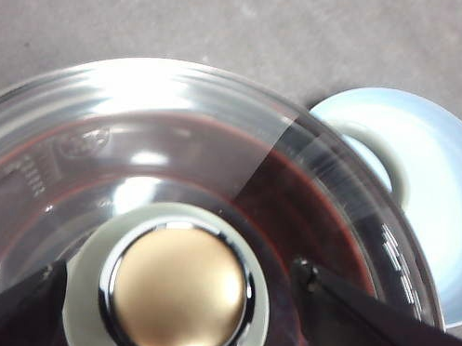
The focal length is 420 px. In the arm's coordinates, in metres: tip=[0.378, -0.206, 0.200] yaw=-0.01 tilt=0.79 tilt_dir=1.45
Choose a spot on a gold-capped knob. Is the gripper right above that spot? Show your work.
Gold-capped knob: pixel (179, 279)
Going straight down, the gripper lands at: (179, 271)
Offset right in the image: about 0.000 m
Offset up in the image: about -0.003 m
Image right, in the arm's axes = (cos(yaw), sin(yaw)) = (cos(-0.01), sin(-0.01)) = (1.000, -0.010)
Image up, in the arm's axes = (-sin(yaw), cos(yaw)) = (0.010, 1.000)
Move = offset right * image right + offset up * image up = 0.000 * (1.000, -0.010) + (-0.003) * (0.010, 1.000) = (0.000, -0.003) m
Target = tip + move = (0.378, -0.206) + (0.000, -0.003) = (0.378, -0.209) m
Distance to move = sqrt(0.000^2 + (-0.003)^2) = 0.003 m
Lined up (within 0.02 m)? 0.003 < 0.02, so yes
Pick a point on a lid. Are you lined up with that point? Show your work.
Lid: pixel (99, 165)
Going straight down, the gripper lands at: (179, 271)
Offset right in the image: about -0.035 m
Offset up in the image: about 0.075 m
Image right, in the arm's axes = (cos(yaw), sin(yaw)) = (cos(-0.01), sin(-0.01)) = (1.000, -0.010)
Image up, in the arm's axes = (-sin(yaw), cos(yaw)) = (0.010, 1.000)
Move = offset right * image right + offset up * image up = -0.035 * (1.000, -0.010) + 0.075 * (0.010, 1.000) = (-0.034, 0.075) m
Target = tip + move = (0.378, -0.206) + (-0.034, 0.075) = (0.344, -0.131) m
Distance to move = sqrt((-0.034)^2 + 0.075^2) = 0.082 m
Lined up (within 0.02 m)? 0.082 >= 0.02, so no
